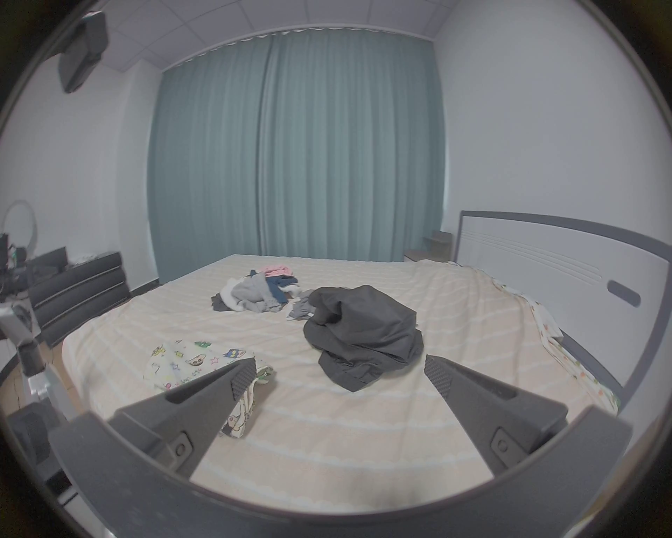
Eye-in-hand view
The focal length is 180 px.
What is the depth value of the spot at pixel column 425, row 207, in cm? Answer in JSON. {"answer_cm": 157.3}
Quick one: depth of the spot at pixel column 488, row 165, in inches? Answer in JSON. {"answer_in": 34.3}
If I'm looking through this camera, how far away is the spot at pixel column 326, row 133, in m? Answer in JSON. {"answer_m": 1.362}
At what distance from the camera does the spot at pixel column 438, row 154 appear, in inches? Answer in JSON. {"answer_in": 55.0}
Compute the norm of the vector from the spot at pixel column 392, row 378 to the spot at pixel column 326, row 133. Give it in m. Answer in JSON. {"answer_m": 1.754}
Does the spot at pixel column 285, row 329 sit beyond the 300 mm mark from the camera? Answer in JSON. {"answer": true}
